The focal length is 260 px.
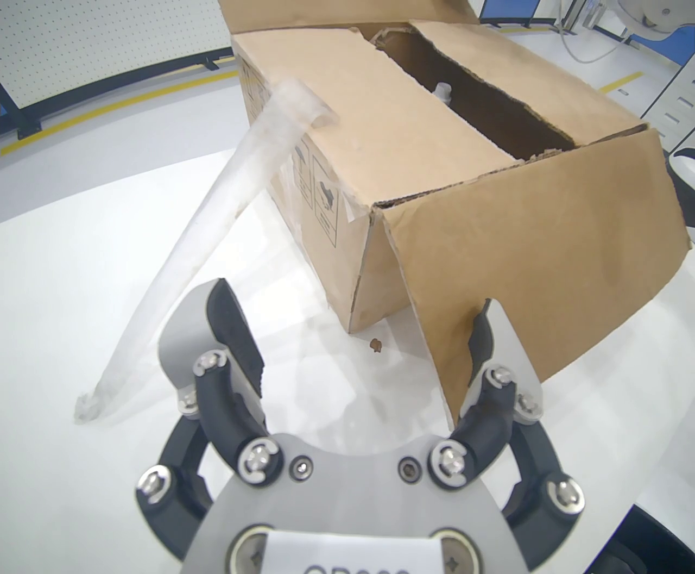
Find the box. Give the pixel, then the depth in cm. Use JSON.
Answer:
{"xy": [379, 136], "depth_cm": 14.6}

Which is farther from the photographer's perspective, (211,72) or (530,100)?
(211,72)

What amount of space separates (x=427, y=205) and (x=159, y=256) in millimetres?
296

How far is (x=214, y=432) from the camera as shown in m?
0.069

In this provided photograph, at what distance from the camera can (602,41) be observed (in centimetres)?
320.6

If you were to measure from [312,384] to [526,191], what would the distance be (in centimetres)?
21.3

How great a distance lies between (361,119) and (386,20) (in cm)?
20.7

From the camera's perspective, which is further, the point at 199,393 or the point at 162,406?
the point at 162,406

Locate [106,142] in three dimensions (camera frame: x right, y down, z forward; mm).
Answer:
(-1301, -765, 1272)

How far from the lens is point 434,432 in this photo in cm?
21.9

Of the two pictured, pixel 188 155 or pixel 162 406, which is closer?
pixel 162 406

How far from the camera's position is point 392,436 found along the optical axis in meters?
0.215

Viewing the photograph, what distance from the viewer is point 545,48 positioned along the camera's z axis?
8.697 feet

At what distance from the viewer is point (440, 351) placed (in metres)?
0.132

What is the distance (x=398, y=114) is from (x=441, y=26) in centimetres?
22.5

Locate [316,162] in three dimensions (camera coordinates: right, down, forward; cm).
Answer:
(-2.1, -7.2, 14.7)

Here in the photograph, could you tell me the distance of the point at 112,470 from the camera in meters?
0.184

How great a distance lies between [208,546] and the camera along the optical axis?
1.88 inches
